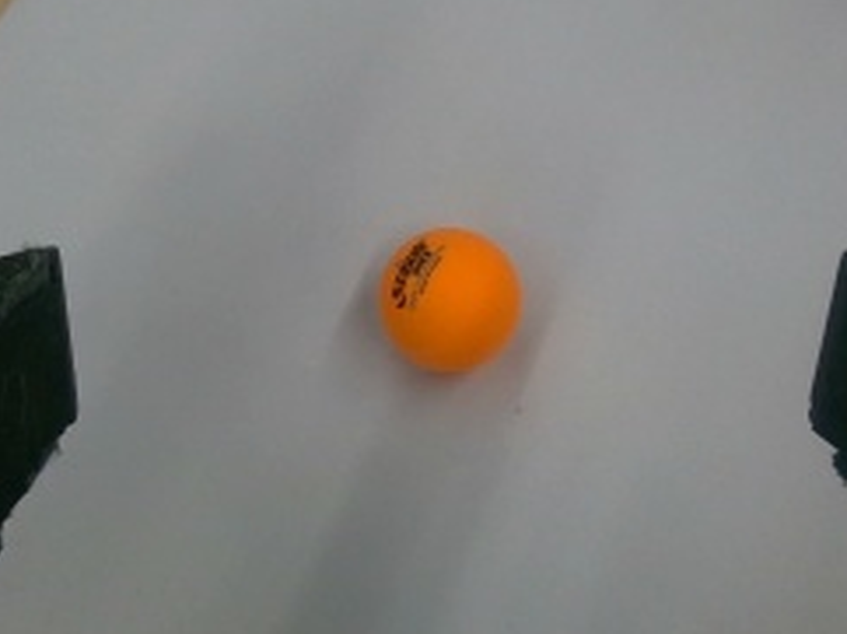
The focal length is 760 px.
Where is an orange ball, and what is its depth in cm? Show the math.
Position in the image: (449, 281)
Edges: (418, 236), (480, 361)
Size in the image = √((480 - 418)² + (361 - 236)²) = 140 px
Physical size ≈ 3.8 cm
Depth = focal length × physical size / size in the image = 760 × 3.8 / 140 = 20.6 cm
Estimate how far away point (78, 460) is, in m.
0.241
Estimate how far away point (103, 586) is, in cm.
22.4
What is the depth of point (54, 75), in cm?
30.8
